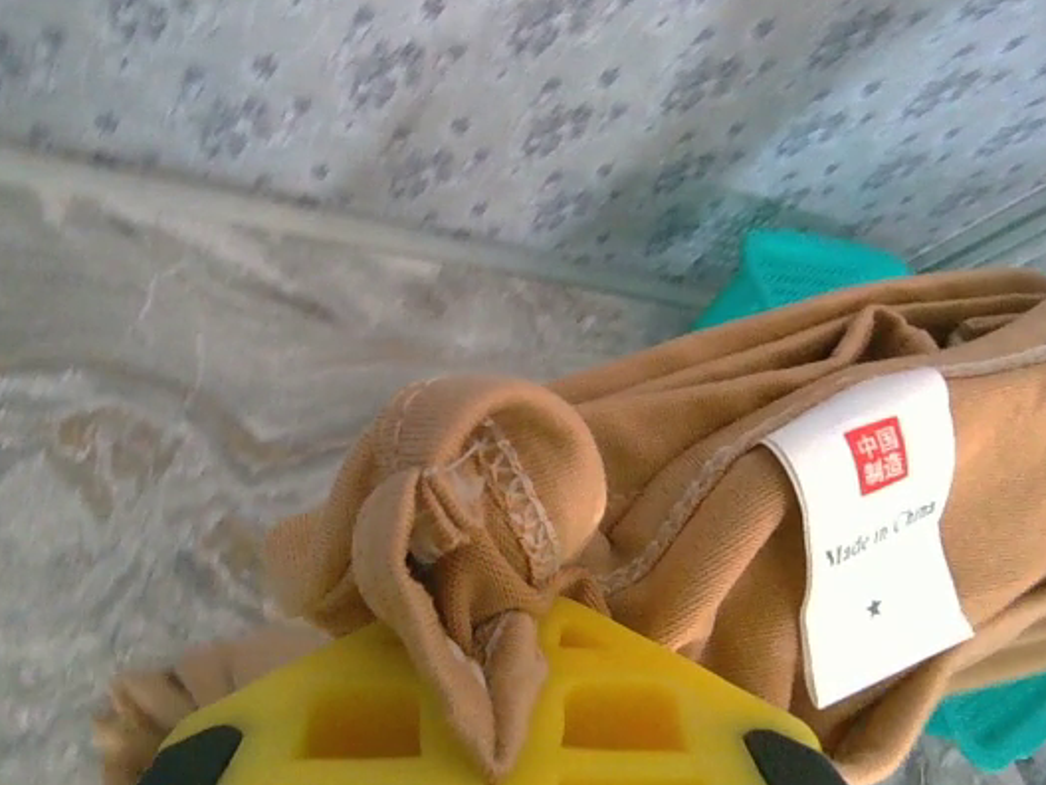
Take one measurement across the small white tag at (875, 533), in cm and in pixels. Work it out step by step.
Physical size ≈ 3.5 cm
Edges: (851, 388), (899, 671)
Size in the image = √((899 - 851)² + (671 - 388)²) = 287 px
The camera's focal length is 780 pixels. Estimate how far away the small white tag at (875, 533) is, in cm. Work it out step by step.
Depth = focal length · physical size / size in the image = 780 · 3.5 / 287 = 9.5 cm
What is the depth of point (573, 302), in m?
0.561
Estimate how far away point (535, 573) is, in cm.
8.0
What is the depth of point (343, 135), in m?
0.429
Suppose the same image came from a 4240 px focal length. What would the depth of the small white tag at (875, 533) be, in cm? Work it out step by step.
Depth = focal length · physical size / size in the image = 4240 · 3.5 / 287 = 51.7 cm
